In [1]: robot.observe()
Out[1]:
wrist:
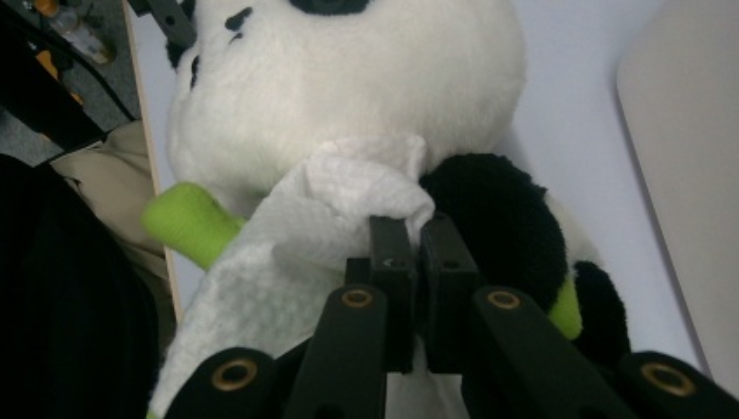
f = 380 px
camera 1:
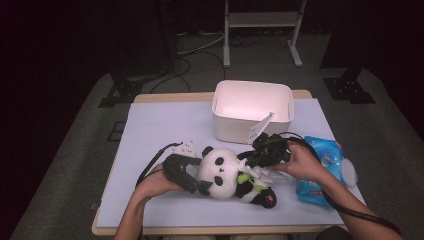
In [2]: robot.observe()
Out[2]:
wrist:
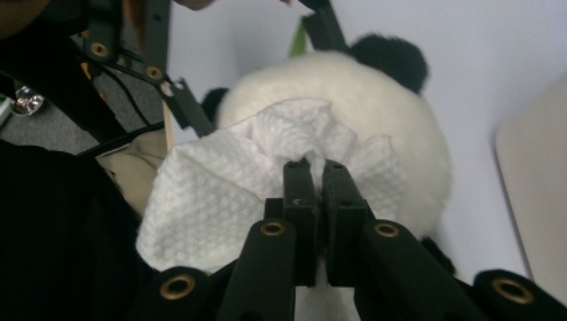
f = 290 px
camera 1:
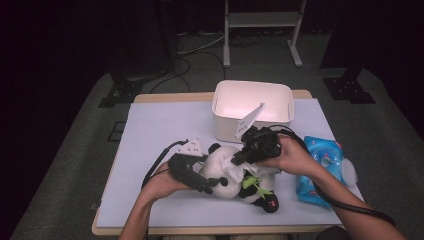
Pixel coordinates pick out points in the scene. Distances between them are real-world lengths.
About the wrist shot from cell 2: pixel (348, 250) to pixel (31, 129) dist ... 142.1 centimeters.
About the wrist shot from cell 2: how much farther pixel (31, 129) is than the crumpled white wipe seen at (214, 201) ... 99.7 centimeters.
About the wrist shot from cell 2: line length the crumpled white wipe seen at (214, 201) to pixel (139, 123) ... 108.9 centimeters.
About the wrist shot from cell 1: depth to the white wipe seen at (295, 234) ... 9.6 centimeters.
